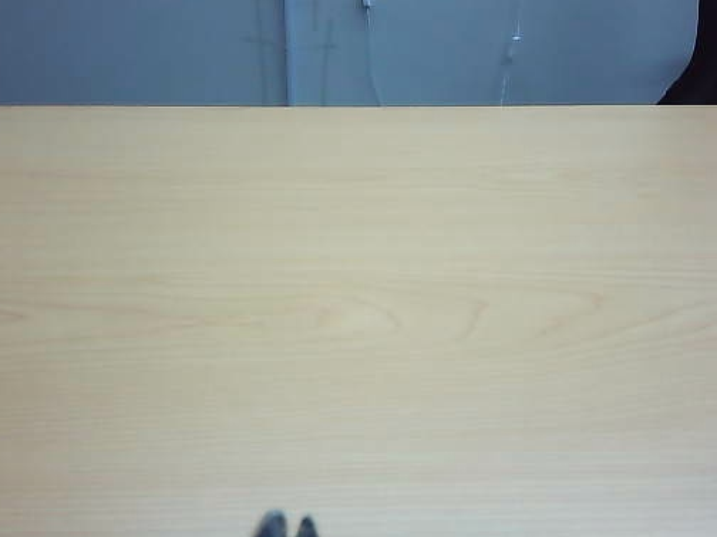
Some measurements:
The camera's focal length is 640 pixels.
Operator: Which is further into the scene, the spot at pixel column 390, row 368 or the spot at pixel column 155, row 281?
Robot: the spot at pixel column 155, row 281
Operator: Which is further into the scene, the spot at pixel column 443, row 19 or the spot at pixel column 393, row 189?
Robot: the spot at pixel column 443, row 19
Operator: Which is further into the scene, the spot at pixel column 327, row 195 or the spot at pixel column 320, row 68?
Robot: the spot at pixel column 320, row 68
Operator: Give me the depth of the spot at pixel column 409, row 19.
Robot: 65.4 inches
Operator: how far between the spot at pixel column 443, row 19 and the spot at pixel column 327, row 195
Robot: 50.8 inches
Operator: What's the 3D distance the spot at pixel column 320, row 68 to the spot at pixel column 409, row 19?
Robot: 10.2 inches
